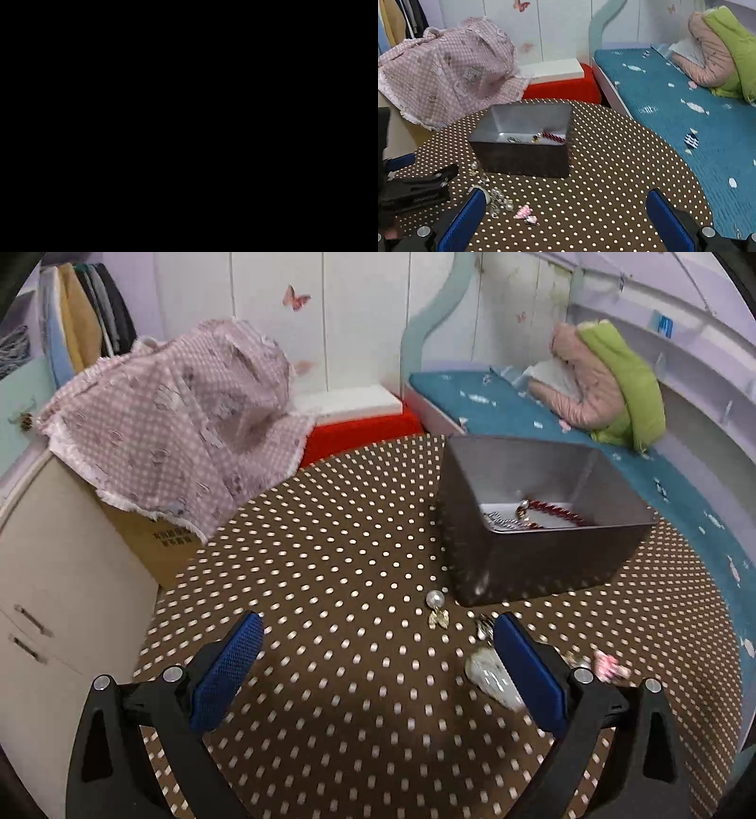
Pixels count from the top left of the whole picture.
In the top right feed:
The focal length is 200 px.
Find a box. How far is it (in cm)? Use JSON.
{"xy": [524, 156], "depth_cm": 26.3}
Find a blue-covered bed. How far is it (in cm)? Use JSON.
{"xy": [726, 134], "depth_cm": 69.5}
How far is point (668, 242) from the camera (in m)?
0.08
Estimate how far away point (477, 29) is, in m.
1.00
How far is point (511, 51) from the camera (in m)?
1.16
